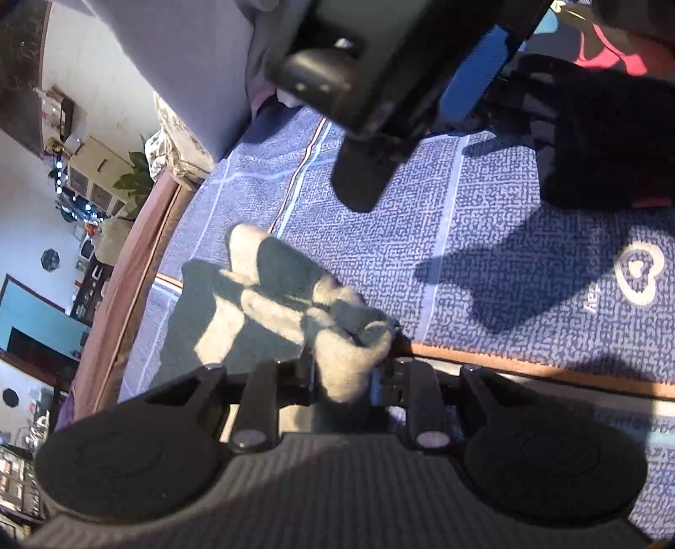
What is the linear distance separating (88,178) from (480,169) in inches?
106.82

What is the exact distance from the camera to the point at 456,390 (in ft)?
0.292

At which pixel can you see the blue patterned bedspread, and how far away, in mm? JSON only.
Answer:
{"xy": [485, 237], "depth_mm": 129}

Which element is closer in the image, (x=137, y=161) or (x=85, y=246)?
(x=137, y=161)

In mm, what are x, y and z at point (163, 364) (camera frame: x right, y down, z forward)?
(-171, 94, 267)

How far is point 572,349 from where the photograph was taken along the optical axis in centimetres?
8.5

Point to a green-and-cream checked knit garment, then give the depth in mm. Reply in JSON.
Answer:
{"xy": [291, 292], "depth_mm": 184}

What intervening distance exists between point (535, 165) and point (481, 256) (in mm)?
55

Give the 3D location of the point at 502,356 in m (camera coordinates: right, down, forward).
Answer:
(0.062, 0.032, 0.102)

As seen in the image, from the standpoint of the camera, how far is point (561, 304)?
9.4 centimetres

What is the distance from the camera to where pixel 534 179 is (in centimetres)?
12.1

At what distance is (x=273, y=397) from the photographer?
0.076 m

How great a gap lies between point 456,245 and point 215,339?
179 millimetres

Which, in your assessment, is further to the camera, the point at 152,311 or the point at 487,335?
the point at 152,311

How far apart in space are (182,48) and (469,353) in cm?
37.4

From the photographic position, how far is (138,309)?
2.344 feet

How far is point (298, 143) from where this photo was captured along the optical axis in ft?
0.967

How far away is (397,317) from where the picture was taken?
0.139 metres

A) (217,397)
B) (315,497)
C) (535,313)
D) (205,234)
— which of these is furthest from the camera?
(205,234)
